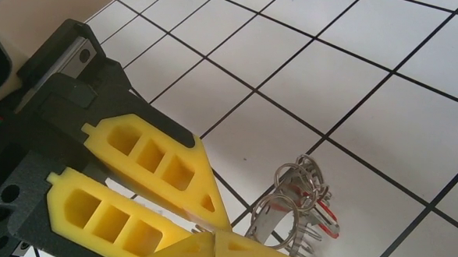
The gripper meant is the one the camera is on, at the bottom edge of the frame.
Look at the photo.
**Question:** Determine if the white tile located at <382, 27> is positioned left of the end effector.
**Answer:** No.

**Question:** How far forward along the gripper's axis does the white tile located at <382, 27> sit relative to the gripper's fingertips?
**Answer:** Roughly 294 millimeters.

